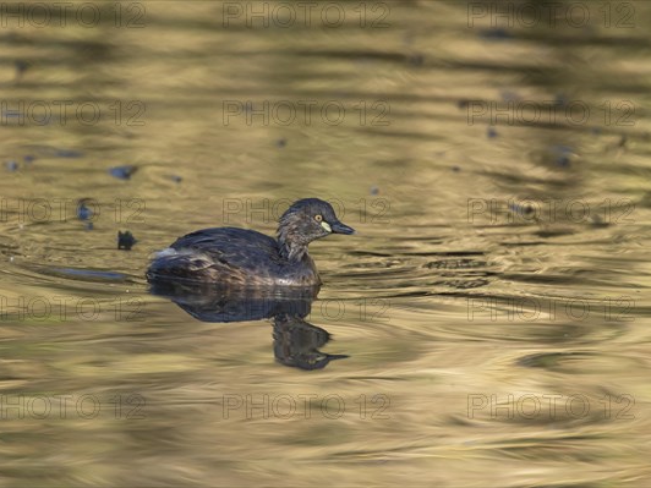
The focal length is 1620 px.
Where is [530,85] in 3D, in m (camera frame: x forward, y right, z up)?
(20.32, 2.57, 2.00)

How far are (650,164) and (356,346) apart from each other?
6.60 meters

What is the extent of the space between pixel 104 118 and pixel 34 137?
1166 mm

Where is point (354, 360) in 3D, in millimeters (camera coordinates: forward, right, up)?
(10936, 194, -785)

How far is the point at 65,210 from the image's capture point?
47.3 ft

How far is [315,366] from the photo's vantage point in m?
10.8

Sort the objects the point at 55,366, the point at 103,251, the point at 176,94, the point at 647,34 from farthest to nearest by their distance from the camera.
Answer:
the point at 647,34 > the point at 176,94 > the point at 103,251 > the point at 55,366

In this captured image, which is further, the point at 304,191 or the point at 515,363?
the point at 304,191

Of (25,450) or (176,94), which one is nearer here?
(25,450)

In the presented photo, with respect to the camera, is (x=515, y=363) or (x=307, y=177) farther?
(x=307, y=177)

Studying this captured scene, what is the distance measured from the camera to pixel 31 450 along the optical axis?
9143 mm

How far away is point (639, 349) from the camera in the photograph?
11.4 m

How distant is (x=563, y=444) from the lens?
381 inches

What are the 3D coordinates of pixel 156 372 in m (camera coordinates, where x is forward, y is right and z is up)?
(10.52, -1.10, -0.83)

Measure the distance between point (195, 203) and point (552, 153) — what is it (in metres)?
4.37

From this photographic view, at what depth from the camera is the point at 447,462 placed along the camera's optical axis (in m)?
9.24

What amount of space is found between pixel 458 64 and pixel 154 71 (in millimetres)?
4132

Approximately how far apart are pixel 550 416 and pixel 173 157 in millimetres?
7230

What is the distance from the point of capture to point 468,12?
24244mm

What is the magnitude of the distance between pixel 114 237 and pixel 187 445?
187 inches

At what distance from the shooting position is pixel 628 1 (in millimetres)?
24671

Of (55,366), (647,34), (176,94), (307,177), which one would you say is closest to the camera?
(55,366)

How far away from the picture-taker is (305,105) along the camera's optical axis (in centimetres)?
1869
